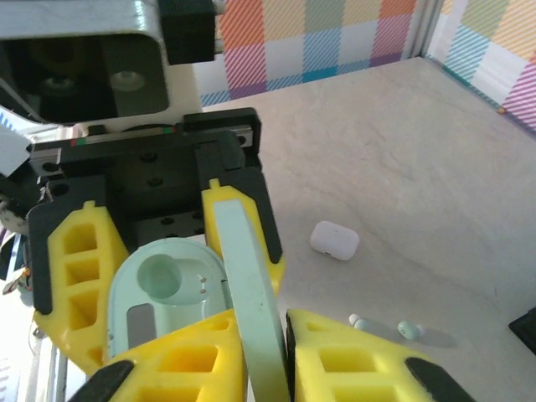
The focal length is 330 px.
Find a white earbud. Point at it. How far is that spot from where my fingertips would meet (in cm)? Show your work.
Where the fingertips would meet: at (269, 326), depth ≈ 9.3 cm
White earbud: at (412, 331), depth ≈ 35.7 cm
Ahead = object depth - fingertip depth = 35.7 - 9.3 = 26.4 cm
Right of the fingertips ≈ 16.1 cm
Down from the fingertips ≈ 10.6 cm
Straight-line distance = sqrt(ahead^2 + right^2 + down^2) = sqrt(26.4^2 + 16.1^2 + 10.6^2) = 32.7 cm
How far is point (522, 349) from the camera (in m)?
0.346
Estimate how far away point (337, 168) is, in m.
0.533
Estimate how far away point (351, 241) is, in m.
0.423
